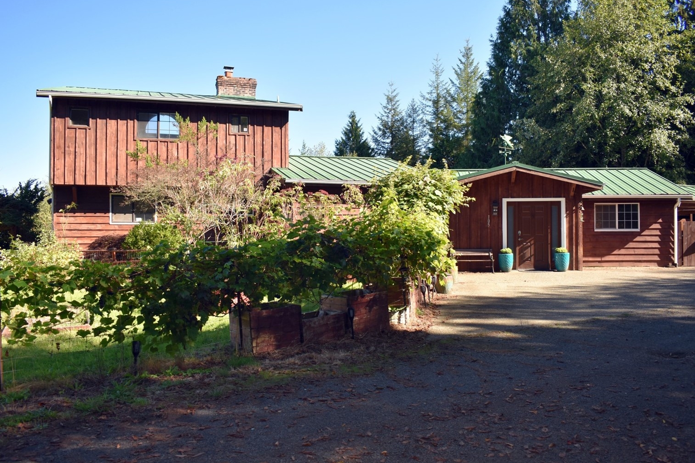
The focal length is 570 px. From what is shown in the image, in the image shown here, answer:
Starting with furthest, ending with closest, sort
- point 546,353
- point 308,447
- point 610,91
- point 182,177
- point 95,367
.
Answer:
point 610,91 > point 182,177 > point 546,353 > point 95,367 > point 308,447

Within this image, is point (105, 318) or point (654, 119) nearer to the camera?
point (105, 318)

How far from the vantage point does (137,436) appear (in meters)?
4.05

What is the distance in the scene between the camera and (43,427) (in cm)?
416

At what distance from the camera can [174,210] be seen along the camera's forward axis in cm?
1625

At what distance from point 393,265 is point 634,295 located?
6.35m

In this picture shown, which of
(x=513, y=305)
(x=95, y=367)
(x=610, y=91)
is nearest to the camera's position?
(x=95, y=367)

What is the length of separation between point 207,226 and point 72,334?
7799 millimetres

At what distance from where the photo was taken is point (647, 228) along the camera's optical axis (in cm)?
1878

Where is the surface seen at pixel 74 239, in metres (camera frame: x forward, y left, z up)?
(19.01, 9.13, -0.28)

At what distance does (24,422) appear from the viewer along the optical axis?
4228mm

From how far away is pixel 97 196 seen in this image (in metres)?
19.7

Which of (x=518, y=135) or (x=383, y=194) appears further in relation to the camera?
(x=518, y=135)

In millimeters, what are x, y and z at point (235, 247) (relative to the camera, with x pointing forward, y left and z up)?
(6151, 1217, -171)

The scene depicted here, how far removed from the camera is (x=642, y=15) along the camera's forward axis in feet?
100

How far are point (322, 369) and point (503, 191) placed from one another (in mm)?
12956

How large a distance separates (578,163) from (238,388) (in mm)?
30277

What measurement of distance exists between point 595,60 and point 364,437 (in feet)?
101

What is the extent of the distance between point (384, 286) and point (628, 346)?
310cm

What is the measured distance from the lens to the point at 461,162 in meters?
42.3

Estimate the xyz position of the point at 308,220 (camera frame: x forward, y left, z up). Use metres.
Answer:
(6.84, 0.47, 0.14)

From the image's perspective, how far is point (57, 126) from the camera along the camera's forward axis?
18.7 metres

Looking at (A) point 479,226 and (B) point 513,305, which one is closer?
(B) point 513,305
